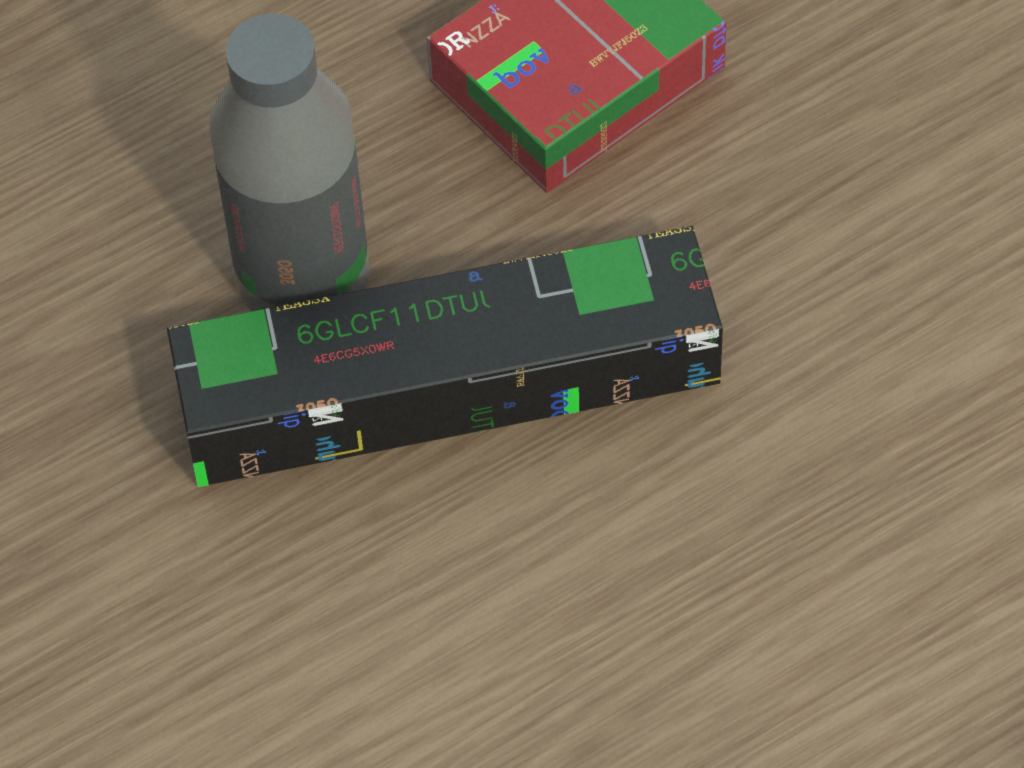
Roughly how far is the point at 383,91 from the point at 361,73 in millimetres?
12

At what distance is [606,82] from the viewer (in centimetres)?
128.3

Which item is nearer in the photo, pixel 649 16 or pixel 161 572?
pixel 161 572

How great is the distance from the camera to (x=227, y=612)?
1.21 meters

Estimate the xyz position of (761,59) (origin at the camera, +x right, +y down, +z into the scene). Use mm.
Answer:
(96, -125, 1323)

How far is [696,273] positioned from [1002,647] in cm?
17.1

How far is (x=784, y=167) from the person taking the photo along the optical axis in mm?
1297

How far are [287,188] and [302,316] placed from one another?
55 mm

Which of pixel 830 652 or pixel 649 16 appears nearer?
pixel 830 652

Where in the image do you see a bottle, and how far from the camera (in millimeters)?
(287, 169), 1181 millimeters

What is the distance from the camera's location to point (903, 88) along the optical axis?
1.31 meters

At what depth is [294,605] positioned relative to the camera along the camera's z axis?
3.955ft

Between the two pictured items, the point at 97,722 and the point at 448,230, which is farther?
the point at 448,230

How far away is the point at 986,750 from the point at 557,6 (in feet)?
1.09

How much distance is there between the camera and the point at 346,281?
1.25 meters

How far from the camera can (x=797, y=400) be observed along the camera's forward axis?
1.24 metres

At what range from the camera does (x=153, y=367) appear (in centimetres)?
125.8

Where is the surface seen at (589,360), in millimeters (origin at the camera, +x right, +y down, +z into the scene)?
(27, -8, 1214)
